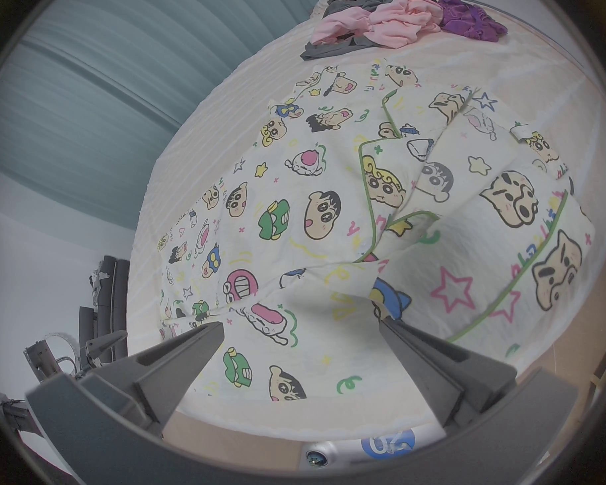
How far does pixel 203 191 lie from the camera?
0.312 meters

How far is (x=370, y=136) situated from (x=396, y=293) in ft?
0.492

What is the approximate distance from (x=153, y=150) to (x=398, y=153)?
6.059 feet

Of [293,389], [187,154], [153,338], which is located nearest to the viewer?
[293,389]

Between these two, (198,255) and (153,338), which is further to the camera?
(153,338)

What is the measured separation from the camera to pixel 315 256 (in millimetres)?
145

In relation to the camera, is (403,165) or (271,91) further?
(271,91)

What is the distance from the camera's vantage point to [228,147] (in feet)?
1.037

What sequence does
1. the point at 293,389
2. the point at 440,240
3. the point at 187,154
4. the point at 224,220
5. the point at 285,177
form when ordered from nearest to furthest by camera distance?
1. the point at 440,240
2. the point at 293,389
3. the point at 285,177
4. the point at 224,220
5. the point at 187,154

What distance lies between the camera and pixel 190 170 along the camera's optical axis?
0.407 meters

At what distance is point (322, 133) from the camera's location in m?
0.181

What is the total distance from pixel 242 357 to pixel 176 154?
0.827 metres

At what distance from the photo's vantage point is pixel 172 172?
52.9 cm

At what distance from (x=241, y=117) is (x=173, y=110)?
1.277 m

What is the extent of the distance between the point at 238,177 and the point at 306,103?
0.153 meters

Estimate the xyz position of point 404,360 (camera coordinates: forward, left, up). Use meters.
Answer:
(0.066, -0.049, -0.057)

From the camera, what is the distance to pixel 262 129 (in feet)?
0.715

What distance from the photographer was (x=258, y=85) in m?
0.366

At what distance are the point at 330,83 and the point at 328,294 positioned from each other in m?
0.288

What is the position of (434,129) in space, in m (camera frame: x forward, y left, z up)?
(0.120, -0.126, 0.106)

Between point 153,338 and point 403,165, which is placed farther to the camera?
point 153,338

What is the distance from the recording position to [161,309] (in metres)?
0.279

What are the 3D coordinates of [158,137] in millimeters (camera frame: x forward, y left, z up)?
(1013, 1220, 888)
